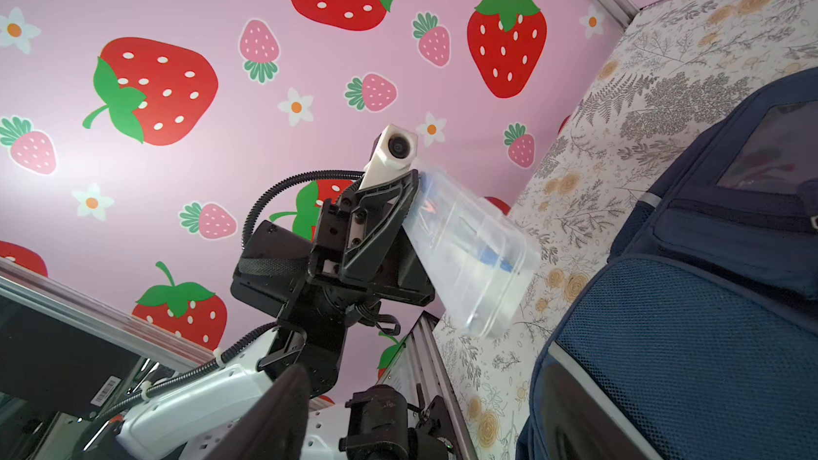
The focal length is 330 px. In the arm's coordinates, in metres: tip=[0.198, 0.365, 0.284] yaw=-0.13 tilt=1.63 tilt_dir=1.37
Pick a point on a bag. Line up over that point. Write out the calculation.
Bag: at (709, 383)
Where the gripper would land: below the picture
Offset right in the picture ≈ 0.039 m
Offset up in the picture ≈ 0.060 m
Picture right, in the arm's axes = (cos(yaw), sin(yaw)) = (cos(-0.13), sin(-0.13)) = (0.992, -0.130)
Picture up, in the arm's axes = (-sin(yaw), cos(yaw)) = (0.130, 0.992)
Move = offset right × picture right + offset up × picture up = 0.039 × (0.992, -0.130) + 0.060 × (0.130, 0.992) = (0.046, 0.054) m
Goal = tip + move = (0.198, 0.365) + (0.046, 0.054) = (0.244, 0.419) m
Length of the move = √(0.046² + 0.054²) = 0.071 m
Lined up already (within 0.02 m)? 0.071 ≥ 0.02, so no
